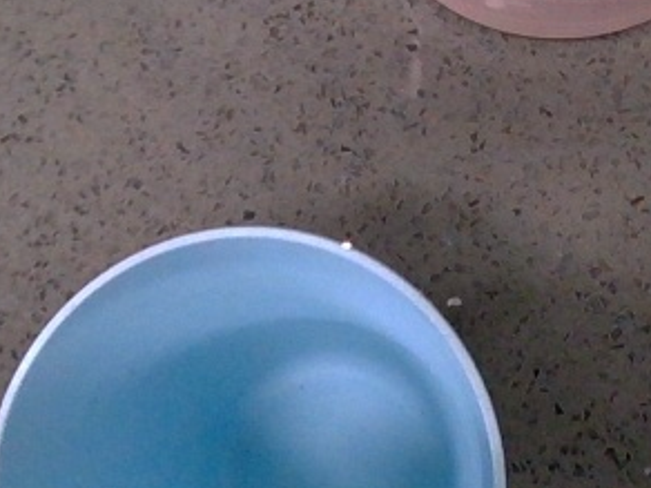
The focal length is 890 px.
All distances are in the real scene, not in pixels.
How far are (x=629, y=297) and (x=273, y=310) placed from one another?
8.4 centimetres

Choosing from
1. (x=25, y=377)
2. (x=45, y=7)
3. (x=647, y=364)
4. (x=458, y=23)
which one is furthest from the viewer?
(x=45, y=7)

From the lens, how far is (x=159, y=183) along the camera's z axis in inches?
8.80

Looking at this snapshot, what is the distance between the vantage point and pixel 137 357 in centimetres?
14.9

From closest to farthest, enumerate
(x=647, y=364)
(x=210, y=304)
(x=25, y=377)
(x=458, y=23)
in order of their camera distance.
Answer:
(x=25, y=377) < (x=210, y=304) < (x=647, y=364) < (x=458, y=23)

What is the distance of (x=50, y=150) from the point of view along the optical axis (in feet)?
0.759

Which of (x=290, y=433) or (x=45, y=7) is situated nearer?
(x=290, y=433)

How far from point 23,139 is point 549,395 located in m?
0.145

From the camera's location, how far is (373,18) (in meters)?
0.224

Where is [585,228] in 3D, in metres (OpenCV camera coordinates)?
(0.060, -0.004, 0.202)

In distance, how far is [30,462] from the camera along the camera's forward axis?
13.2 centimetres

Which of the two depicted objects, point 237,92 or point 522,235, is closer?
point 522,235

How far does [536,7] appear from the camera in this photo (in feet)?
0.589

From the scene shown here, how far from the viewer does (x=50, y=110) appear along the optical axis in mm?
234

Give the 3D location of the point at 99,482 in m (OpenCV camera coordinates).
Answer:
(-0.037, 0.039, 0.147)

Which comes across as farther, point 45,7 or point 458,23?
point 45,7

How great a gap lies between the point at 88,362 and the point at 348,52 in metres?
0.115

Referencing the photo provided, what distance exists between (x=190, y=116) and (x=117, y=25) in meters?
0.033

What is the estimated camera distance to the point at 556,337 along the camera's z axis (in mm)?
197

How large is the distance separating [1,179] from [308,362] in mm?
93

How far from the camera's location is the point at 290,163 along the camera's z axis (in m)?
0.218

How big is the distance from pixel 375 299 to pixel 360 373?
0.213ft

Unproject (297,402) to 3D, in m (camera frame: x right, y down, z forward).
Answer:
(-0.006, 0.036, 0.203)
